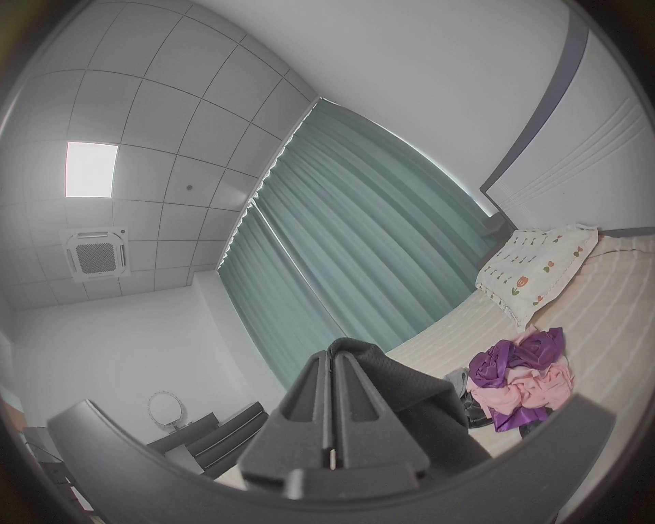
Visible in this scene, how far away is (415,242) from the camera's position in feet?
4.583

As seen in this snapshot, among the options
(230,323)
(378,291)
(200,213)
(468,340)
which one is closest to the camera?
(468,340)

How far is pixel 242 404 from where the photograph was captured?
2.028 metres

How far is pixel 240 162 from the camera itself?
1.851 meters

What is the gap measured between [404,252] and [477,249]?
611 millimetres

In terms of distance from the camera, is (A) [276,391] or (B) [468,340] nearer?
(B) [468,340]

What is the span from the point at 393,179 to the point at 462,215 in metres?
0.663

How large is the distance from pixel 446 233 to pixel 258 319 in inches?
103.41

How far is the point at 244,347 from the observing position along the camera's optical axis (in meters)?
2.496

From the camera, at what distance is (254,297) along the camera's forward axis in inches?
99.67

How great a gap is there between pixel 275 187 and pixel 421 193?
5.647ft

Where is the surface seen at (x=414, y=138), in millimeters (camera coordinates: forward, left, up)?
(1120, -686, 969)

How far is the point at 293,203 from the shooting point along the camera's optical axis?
201.8 cm

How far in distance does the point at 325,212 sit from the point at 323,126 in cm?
104.5

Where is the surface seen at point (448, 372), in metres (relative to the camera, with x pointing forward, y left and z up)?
(0.518, -0.457, -0.414)

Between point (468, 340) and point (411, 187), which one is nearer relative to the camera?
point (468, 340)

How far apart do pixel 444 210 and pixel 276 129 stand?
2.043m

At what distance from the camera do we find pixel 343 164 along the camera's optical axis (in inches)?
65.40

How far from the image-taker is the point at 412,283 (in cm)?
143.3

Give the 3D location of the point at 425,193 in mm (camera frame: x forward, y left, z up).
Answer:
(1321, -831, 584)

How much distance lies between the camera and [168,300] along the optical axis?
7.828 ft

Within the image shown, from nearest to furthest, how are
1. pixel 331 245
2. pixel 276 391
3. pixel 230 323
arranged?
pixel 331 245 < pixel 276 391 < pixel 230 323

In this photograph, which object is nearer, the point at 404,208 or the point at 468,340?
the point at 468,340
